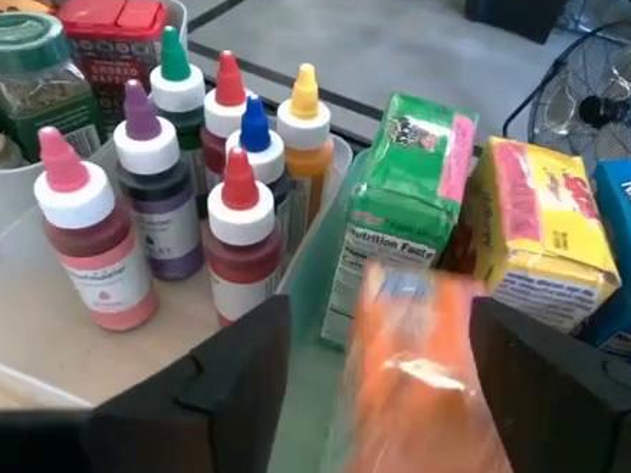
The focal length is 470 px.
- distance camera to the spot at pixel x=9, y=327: 9in
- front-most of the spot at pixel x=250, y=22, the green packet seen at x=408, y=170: the green packet seen at x=408, y=170
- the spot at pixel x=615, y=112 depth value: 52in
